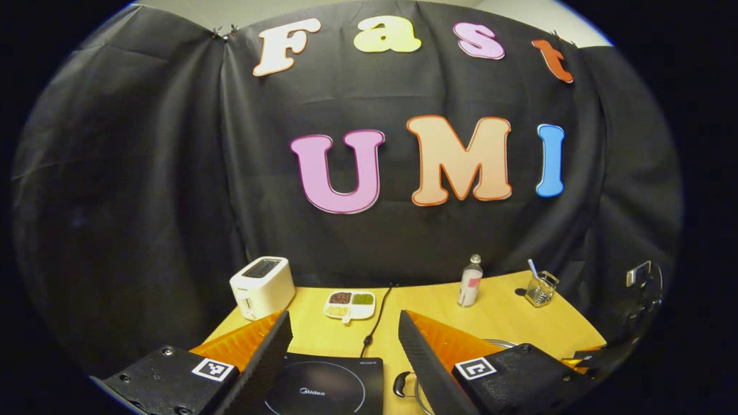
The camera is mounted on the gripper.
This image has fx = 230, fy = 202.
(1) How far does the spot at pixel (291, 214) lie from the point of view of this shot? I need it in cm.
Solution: Somewhere near 74.5 centimetres.
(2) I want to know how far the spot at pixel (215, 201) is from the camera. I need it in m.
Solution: The spot at pixel (215, 201) sits about 0.663 metres away.
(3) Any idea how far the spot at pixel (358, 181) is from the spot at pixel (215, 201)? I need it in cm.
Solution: It comes to 50.2 centimetres.
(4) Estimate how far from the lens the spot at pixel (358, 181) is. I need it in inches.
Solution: 28.0 inches.
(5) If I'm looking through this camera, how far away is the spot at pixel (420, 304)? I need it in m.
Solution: 0.673 metres or so.
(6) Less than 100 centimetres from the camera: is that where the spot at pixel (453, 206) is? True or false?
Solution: True.
